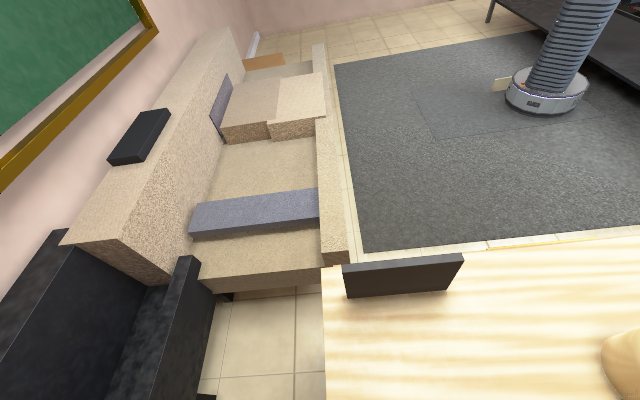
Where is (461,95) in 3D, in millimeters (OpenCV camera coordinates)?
(1574, -1162, 2884)

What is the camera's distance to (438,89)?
3.024 meters

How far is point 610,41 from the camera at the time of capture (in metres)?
2.608

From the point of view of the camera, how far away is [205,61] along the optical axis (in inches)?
84.18

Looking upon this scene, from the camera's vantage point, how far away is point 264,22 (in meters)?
4.937

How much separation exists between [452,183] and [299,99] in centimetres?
143.5

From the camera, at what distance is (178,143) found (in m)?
1.554

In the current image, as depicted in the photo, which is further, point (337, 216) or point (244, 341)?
point (244, 341)

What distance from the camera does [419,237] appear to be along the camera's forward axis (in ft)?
6.203

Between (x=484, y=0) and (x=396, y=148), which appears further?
(x=484, y=0)

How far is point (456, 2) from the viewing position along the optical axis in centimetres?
470.3

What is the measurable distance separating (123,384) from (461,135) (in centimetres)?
296.9

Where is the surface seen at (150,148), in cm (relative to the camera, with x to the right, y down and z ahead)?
(-93.4, -28.4, 142.9)

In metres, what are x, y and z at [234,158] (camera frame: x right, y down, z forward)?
(-0.665, -0.323, 2.017)

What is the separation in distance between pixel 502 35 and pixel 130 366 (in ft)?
17.060

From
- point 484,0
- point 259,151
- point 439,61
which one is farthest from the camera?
point 484,0

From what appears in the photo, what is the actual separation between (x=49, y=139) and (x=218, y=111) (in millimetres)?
1177

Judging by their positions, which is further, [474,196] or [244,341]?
[474,196]

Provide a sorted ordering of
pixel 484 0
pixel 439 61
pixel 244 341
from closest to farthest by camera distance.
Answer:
1. pixel 244 341
2. pixel 439 61
3. pixel 484 0

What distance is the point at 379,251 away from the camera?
6.134 feet

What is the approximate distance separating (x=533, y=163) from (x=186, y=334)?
108.41 inches

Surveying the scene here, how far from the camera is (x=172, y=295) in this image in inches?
49.51

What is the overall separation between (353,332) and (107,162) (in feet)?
5.301
